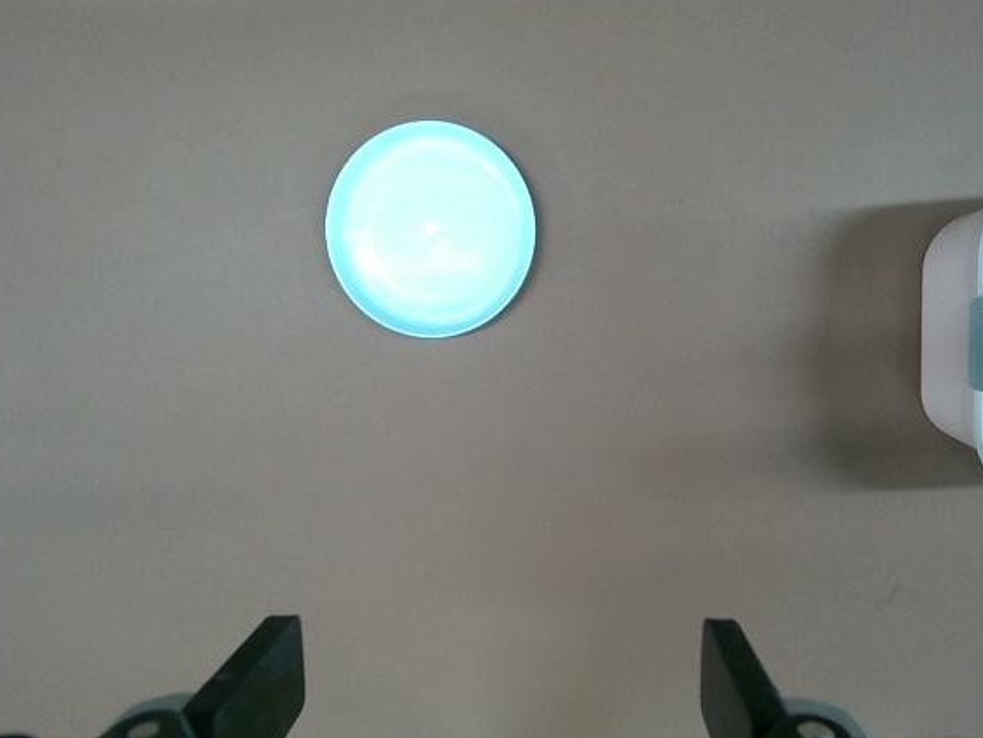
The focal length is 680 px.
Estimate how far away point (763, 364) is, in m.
0.616
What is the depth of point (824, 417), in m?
0.620
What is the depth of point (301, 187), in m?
0.609
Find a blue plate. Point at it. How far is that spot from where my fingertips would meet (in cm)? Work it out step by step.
Where the fingertips would meet: pixel (501, 657), depth: about 16.4 cm
Blue plate: pixel (431, 210), depth: about 60.2 cm
Forward = object depth - fingertip depth = 60.2 - 16.4 = 43.8 cm
Right of the fingertips: about -9.0 cm
Down from the fingertips: about -23.1 cm
Straight-line distance = sqrt(forward^2 + right^2 + down^2) = sqrt(43.8^2 + (-9.0)^2 + (-23.1)^2) = 50.3 cm
